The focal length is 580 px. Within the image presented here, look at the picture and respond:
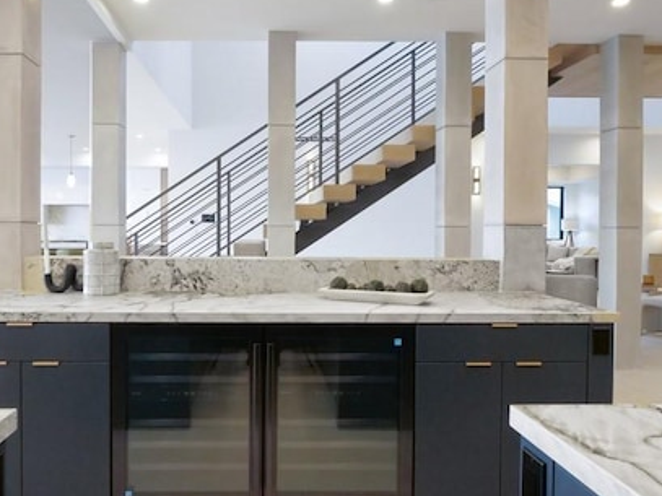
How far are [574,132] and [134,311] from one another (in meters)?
10.6

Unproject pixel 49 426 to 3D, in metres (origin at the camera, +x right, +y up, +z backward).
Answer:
(-1.15, -0.73, -2.30)

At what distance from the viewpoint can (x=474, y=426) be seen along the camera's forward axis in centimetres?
250

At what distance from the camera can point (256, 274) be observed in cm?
299

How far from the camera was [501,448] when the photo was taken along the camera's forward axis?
252cm

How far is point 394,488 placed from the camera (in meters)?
2.48

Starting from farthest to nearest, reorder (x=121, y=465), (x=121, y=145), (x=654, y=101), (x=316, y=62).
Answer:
1. (x=654, y=101)
2. (x=316, y=62)
3. (x=121, y=145)
4. (x=121, y=465)

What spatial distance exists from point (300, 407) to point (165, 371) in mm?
585

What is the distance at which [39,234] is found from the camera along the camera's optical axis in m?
3.17

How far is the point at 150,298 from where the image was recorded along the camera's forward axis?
2.69m

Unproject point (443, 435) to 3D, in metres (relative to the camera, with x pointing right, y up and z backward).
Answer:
(0.46, -0.78, -2.49)

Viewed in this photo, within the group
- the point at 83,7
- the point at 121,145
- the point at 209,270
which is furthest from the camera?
the point at 121,145

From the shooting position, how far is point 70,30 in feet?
16.0

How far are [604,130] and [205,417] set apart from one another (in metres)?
4.95

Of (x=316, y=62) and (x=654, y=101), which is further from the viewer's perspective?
(x=654, y=101)

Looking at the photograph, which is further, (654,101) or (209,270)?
(654,101)

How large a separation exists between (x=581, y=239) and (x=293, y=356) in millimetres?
10599

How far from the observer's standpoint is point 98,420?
232cm

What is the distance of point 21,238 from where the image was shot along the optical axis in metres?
2.97

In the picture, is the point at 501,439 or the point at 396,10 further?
the point at 396,10

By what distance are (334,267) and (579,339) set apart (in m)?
1.19

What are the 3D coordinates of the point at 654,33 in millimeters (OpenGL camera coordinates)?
(2918, 1953, -5464)

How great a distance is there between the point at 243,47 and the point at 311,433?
796 cm
